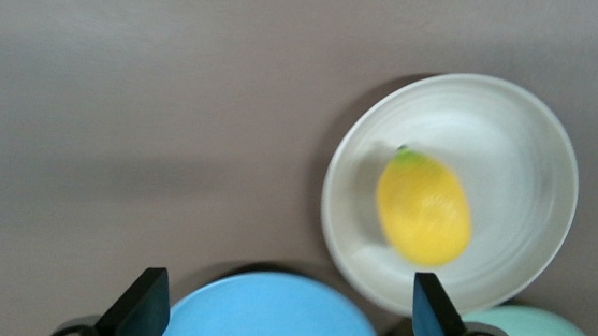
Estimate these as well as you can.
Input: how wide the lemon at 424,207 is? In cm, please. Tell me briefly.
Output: Just about 7.1 cm.
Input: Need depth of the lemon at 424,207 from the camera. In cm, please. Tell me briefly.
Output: Roughly 28.1 cm from the viewpoint.
